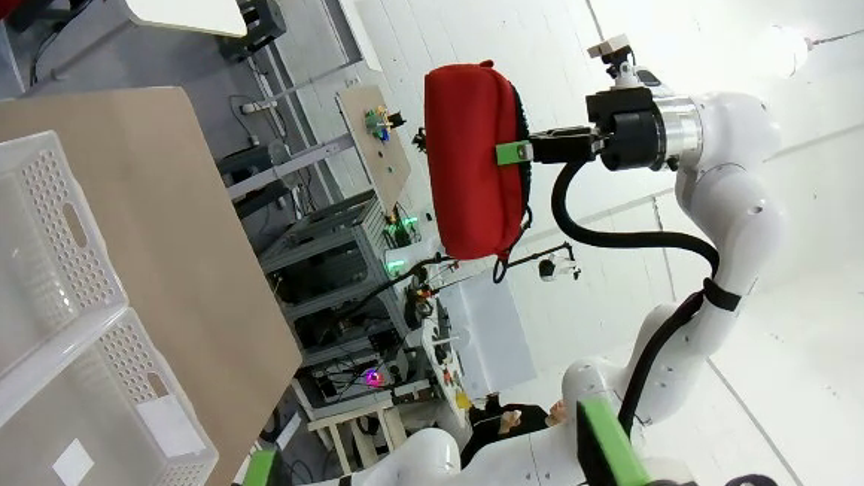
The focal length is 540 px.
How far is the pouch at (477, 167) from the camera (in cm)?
57.1
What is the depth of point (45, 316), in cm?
48.4
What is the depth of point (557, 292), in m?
4.22
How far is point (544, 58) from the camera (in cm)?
361.8
